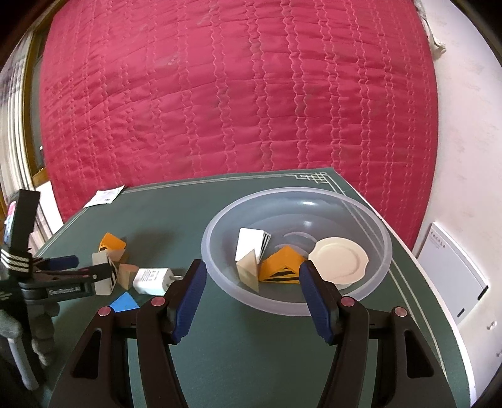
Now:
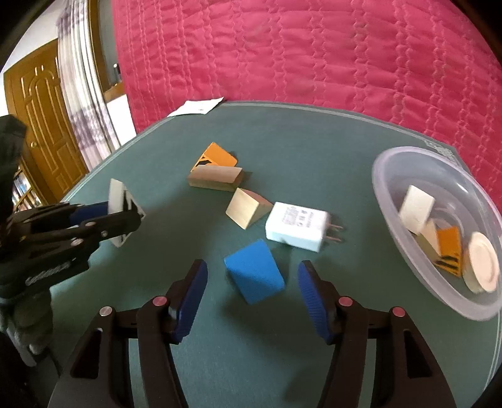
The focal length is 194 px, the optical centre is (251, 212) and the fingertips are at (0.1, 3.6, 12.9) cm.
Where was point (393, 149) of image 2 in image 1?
[233, 203]
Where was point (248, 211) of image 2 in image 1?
[126, 278]
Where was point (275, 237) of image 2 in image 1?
[141, 291]
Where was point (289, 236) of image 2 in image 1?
[147, 288]
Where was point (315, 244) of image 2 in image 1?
[161, 290]
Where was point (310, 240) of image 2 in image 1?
[158, 289]
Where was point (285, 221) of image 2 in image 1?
[142, 280]
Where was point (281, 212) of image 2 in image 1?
[141, 275]
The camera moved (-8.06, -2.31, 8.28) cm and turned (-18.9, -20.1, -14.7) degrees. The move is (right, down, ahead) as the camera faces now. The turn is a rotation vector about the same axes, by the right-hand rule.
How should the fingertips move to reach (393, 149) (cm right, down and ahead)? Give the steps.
Match in image 1: (233, 203)
Lens distortion: too large to triangulate
Estimated depth ≈ 17.6 cm
Right of the camera ≈ 16.9 cm
Down from the camera ≈ -7.5 cm
From the fingertips = (right, down, depth) − fingertips = (16.9, -7.5, 17.6) − (0.1, 3.6, 12.9) = (16.8, -11.1, 4.7) cm
Would closing now pinch that exact spot? no
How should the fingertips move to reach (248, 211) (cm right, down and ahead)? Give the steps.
Match in image 1: (126, 278)
Lens distortion: too large to triangulate
Estimated depth ≈ 16.4 cm
Right of the camera = (x − centre x) × depth / focal length = (248 − 251) × 16.4 / 194 = -0.3 cm
Down from the camera = (y − centre y) × depth / focal length = (211 − 212) × 16.4 / 194 = -0.1 cm
From the fingertips = (right, down, depth) − fingertips = (-0.3, -0.1, 16.4) − (0.1, 3.6, 12.9) = (-0.4, -3.7, 3.5) cm
Would closing now pinch that exact spot? no
